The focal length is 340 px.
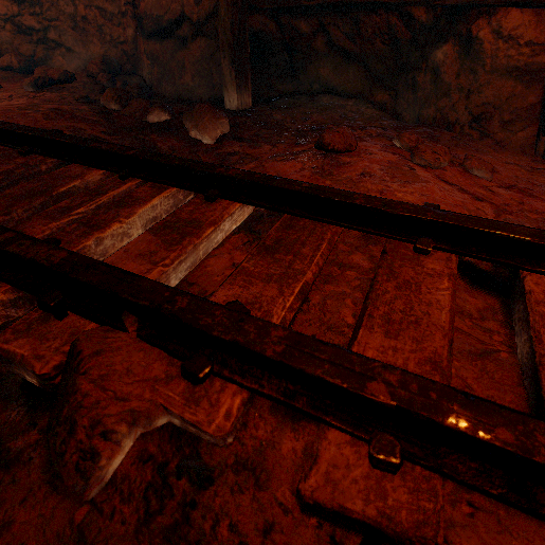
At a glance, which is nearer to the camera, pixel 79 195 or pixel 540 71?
pixel 79 195

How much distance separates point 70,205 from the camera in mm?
1370

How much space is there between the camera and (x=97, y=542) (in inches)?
26.1

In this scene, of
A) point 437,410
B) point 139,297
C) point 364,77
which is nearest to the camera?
point 437,410

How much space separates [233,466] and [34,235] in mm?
1059

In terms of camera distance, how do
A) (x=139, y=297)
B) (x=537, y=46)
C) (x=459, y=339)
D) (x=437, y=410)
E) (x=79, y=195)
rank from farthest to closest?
(x=537, y=46) > (x=79, y=195) > (x=459, y=339) > (x=139, y=297) > (x=437, y=410)

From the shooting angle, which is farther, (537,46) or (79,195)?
(537,46)

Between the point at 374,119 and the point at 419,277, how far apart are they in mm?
2457

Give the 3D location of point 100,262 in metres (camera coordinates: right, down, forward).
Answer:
(-0.47, -0.03, 0.94)

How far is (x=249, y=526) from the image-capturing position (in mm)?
630

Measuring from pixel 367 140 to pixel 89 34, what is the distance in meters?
4.17

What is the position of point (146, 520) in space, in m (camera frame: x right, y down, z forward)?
(-0.23, 0.46, 0.67)

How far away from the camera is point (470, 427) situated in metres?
0.59

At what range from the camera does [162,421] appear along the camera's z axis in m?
0.76

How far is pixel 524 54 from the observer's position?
2.12 metres

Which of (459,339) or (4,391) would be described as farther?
(4,391)

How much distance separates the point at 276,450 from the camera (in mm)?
728

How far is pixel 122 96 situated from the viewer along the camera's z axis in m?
2.94

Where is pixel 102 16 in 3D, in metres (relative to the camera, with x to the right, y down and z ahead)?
(-2.08, -3.14, 3.99)

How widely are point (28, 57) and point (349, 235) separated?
5.37m

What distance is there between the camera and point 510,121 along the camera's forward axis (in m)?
2.26

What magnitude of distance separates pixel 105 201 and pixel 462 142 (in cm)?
234

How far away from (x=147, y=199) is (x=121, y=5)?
12.9 ft
